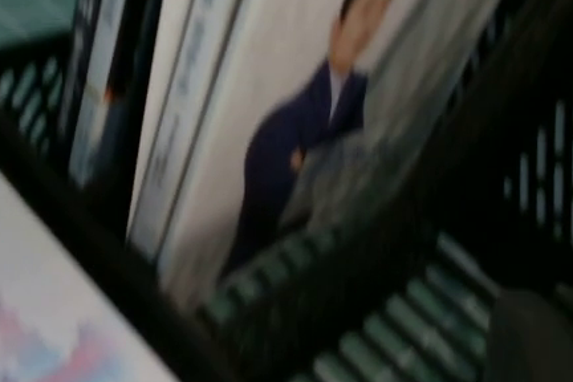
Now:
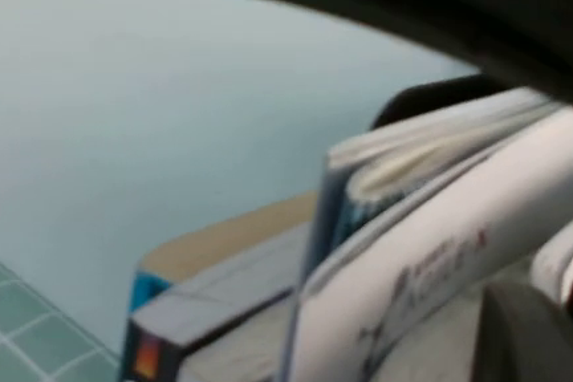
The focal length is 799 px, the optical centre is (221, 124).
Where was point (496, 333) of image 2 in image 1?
on the gripper
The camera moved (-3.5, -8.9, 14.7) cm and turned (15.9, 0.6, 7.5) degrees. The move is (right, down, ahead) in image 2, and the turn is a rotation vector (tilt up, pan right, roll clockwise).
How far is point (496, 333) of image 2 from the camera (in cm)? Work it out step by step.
Same point in image 1: it moves with the camera, so can't triangulate
Estimated depth ≈ 10.2 cm
